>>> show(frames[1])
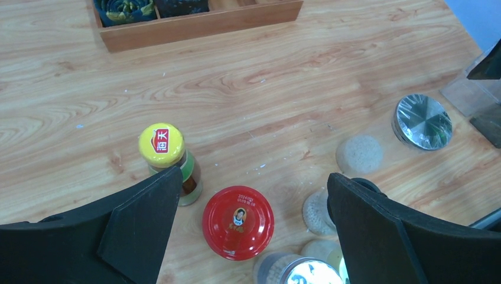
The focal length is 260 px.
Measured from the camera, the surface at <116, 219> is 8.3 cm away.
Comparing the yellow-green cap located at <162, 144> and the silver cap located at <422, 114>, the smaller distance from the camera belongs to the yellow-green cap.
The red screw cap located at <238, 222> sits 22.8 cm from the camera.
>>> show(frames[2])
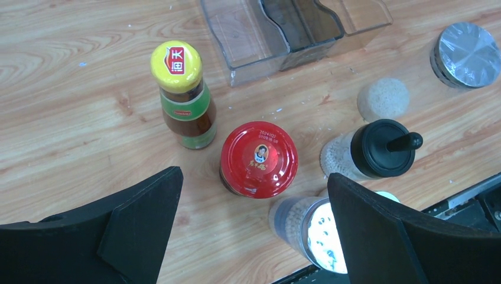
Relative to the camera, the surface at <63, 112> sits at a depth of 32.4 cm.
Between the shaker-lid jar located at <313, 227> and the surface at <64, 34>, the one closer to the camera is the shaker-lid jar located at <313, 227>.
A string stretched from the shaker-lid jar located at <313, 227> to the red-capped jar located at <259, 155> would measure 7.1 cm.
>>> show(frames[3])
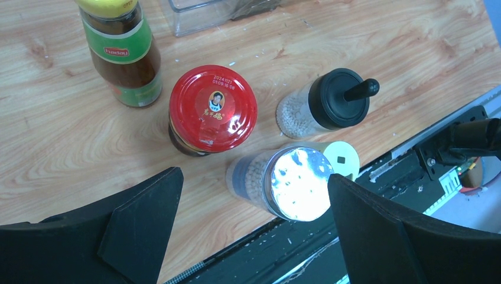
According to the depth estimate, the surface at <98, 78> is 28.5 cm from the camera.
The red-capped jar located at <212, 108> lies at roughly 18.7 cm from the camera.
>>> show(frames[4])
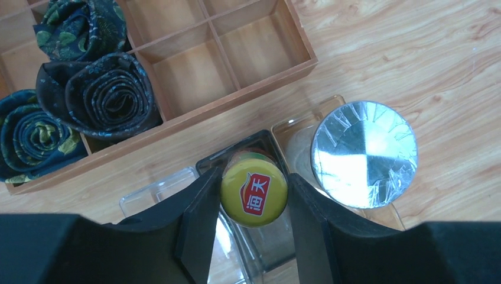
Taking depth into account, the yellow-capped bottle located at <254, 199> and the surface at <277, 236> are 21.0 cm apart.
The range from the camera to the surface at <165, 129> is 26.4 cm.
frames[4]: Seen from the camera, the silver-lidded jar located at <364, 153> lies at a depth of 15.8 cm.
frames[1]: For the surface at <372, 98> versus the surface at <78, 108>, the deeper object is the surface at <372, 98>.
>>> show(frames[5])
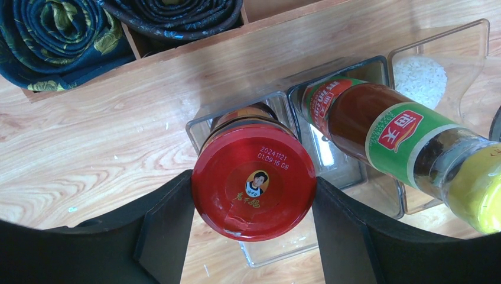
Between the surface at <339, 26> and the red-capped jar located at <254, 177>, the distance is 18.9 cm.
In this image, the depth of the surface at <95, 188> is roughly 27.3 cm.
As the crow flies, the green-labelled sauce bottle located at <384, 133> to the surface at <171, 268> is 11.8 cm.
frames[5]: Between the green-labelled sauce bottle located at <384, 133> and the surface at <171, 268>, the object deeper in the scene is the green-labelled sauce bottle located at <384, 133>.
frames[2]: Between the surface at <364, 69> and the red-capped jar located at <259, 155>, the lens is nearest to the red-capped jar located at <259, 155>.
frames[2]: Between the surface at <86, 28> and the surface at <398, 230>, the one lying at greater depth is the surface at <86, 28>.
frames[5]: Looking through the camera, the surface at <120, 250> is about 6.4 cm away.
